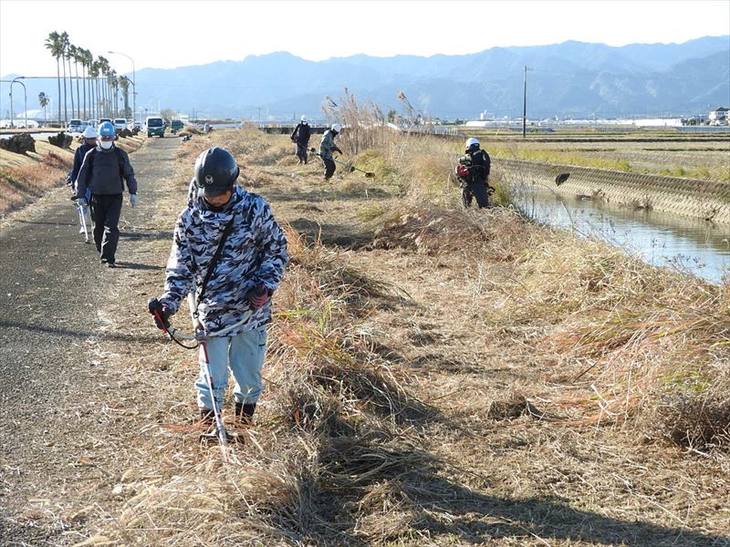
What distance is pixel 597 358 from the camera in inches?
248

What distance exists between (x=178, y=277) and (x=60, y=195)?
18.0m

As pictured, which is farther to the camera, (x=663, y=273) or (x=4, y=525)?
(x=663, y=273)

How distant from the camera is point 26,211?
57.4 ft

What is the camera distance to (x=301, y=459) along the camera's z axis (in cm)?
420

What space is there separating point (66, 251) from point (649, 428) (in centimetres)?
933

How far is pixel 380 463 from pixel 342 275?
4.31 meters

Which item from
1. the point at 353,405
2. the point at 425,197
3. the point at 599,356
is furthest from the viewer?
the point at 425,197

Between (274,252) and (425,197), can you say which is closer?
(274,252)

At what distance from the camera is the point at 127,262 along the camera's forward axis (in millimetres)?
11008

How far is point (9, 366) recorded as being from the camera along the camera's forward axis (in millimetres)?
6352

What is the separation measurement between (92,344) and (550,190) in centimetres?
2164

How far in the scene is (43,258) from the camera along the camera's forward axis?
452 inches

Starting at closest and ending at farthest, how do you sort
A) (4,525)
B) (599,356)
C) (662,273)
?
(4,525)
(599,356)
(662,273)

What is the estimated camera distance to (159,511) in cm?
381

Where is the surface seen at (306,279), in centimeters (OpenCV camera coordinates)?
(-53, 5, 789)

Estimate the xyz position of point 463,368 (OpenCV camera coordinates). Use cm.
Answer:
(70, 68, 626)

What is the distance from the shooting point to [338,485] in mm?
4172

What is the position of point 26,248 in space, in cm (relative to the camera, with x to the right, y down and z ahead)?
(-482, -36, 1242)

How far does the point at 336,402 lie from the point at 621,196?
72.5 ft

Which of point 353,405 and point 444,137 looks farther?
point 444,137

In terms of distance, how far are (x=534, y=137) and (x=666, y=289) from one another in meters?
56.5

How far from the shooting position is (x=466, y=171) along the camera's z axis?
14180mm
